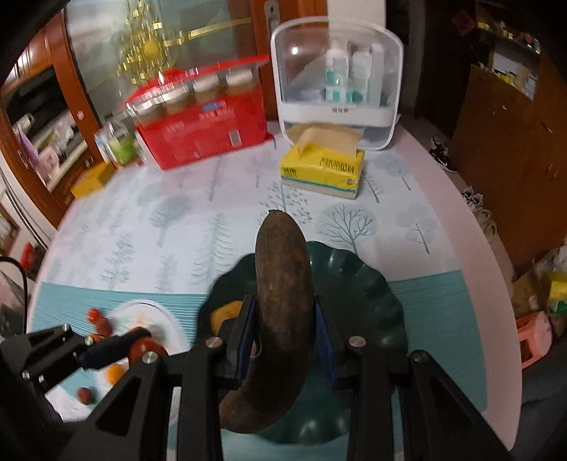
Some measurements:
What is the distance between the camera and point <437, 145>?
158 centimetres
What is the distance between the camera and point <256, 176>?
40 centimetres
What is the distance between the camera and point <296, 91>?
36 centimetres
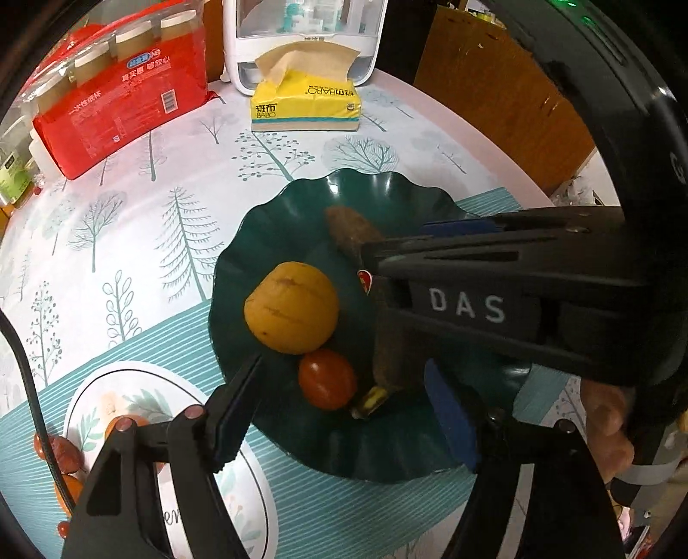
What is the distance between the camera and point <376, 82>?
41 centimetres
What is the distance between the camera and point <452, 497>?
13 centimetres
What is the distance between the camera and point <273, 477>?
13 centimetres
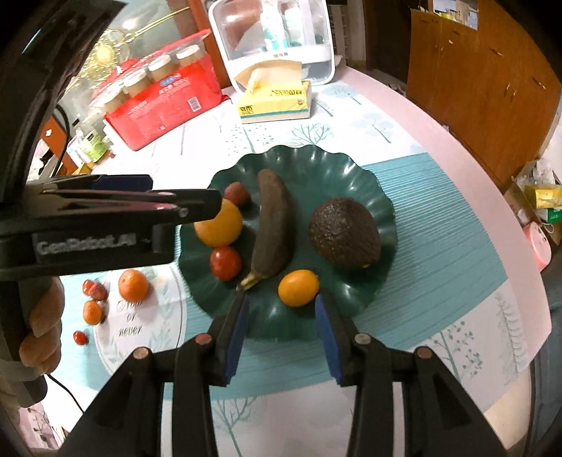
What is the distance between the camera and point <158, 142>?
43 centimetres
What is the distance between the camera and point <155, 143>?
43 centimetres
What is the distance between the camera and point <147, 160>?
40 centimetres
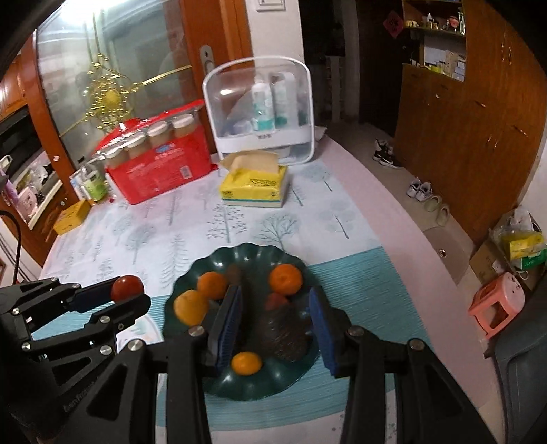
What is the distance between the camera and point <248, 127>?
48 centimetres
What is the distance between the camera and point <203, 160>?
54 centimetres
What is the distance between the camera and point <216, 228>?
42 centimetres
